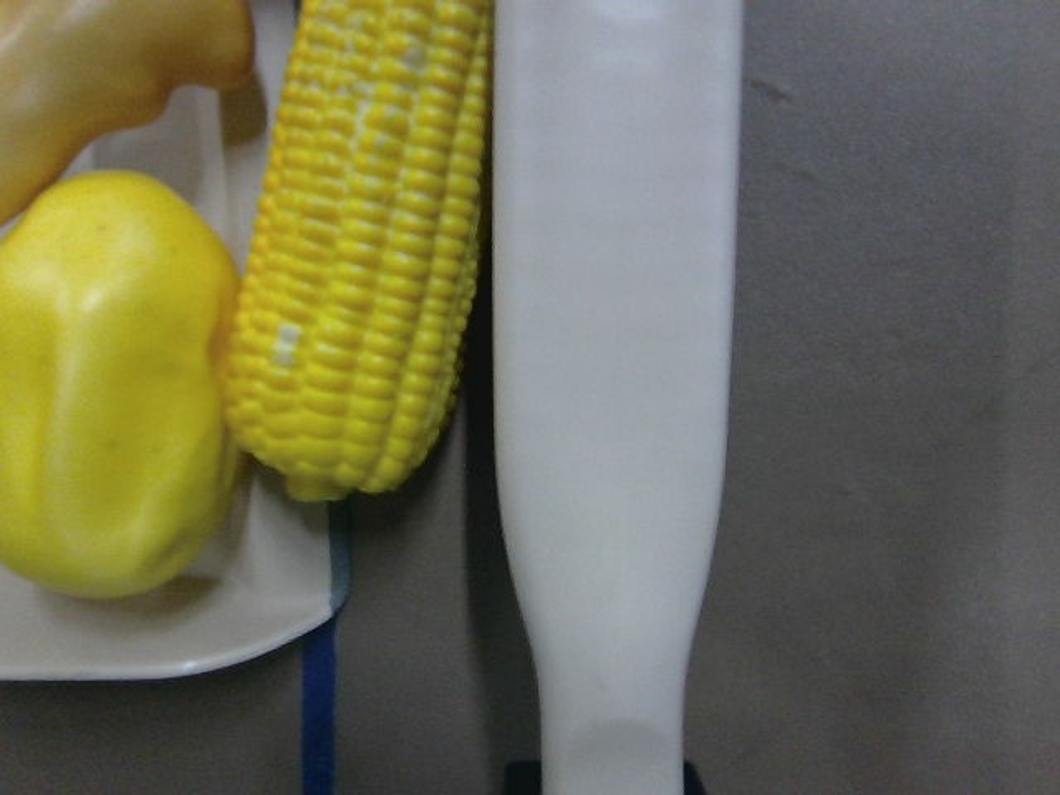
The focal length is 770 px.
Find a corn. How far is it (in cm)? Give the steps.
Location: (361, 264)
Endpoints: (255, 224), (475, 265)
Apparent span = √((475 − 255)² + (265 − 224)²) = 224 px
Actual span ≈ 4.3 cm
Distance = focal length × actual span / apparent span = 770 × 4.3 / 224 = 14.8 cm
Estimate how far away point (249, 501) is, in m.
0.198
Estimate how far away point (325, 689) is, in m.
0.206
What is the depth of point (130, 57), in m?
0.155
